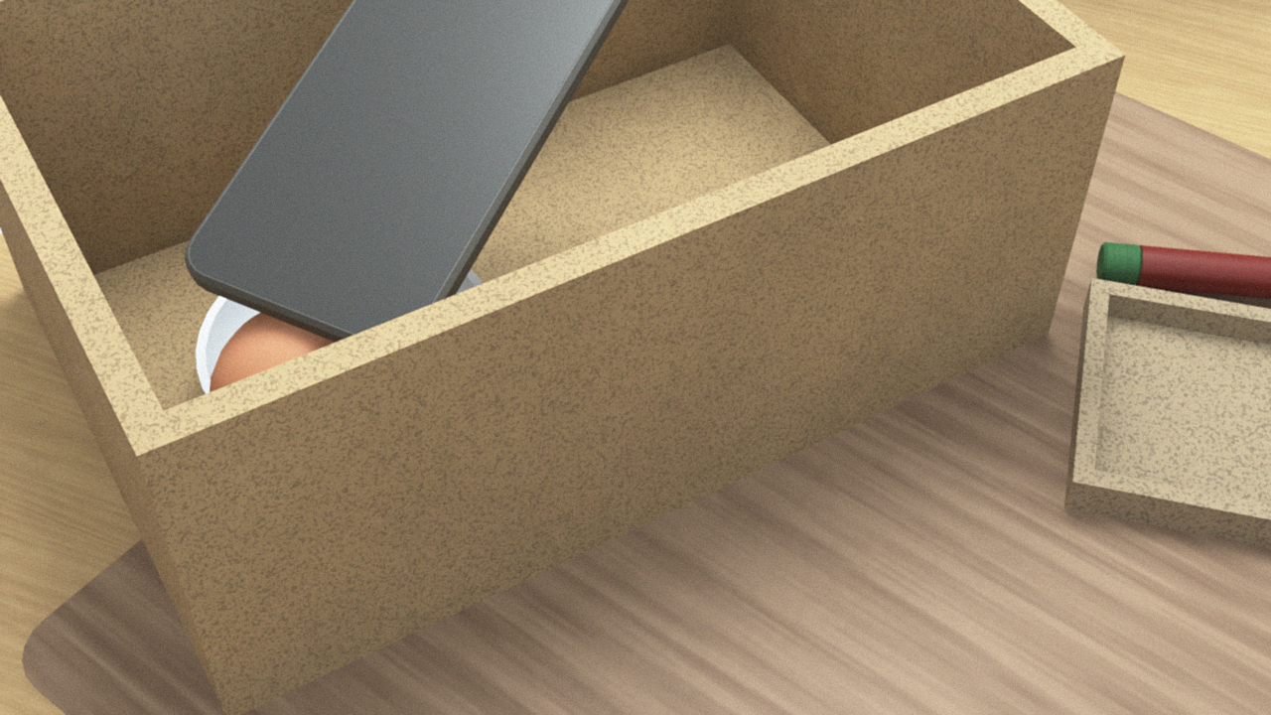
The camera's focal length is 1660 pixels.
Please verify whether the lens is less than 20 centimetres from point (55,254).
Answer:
No
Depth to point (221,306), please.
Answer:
Approx. 54.5 centimetres
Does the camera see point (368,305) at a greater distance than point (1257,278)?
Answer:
No
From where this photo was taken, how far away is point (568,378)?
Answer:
Approx. 45.1 centimetres
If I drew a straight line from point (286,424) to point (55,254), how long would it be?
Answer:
Approx. 8.2 centimetres
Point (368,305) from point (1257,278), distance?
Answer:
Approx. 31.5 centimetres
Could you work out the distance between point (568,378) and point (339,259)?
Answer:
Approx. 7.3 centimetres
